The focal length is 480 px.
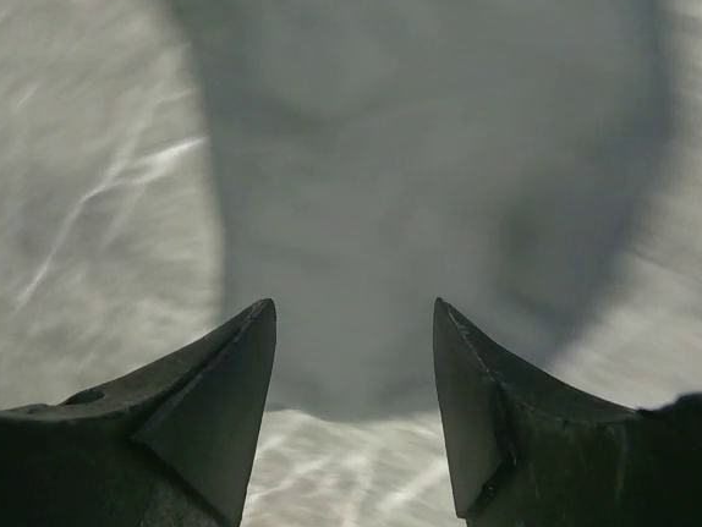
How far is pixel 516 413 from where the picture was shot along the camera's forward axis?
0.230 ft

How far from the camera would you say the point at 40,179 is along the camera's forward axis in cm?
32.6

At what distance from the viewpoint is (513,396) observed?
0.250ft

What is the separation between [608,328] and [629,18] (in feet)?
0.509

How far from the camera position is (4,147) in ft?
1.078

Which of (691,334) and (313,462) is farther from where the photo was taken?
(313,462)

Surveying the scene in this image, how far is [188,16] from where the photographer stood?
0.275 m

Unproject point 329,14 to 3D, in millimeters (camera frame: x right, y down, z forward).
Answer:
(-11, -134, 254)

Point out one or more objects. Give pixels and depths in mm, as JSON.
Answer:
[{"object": "blurred grey cloth", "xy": [433, 181], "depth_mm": 260}]

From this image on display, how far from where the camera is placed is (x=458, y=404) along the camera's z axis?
0.105m

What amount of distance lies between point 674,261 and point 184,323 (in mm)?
291

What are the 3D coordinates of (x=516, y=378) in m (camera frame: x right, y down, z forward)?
(0.030, 0.021, 0.086)

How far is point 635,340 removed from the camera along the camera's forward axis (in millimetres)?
251

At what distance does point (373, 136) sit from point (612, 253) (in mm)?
141

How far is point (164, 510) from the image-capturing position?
7.4cm

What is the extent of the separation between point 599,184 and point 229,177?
20.7cm

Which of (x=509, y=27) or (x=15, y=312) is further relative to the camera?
(x=15, y=312)
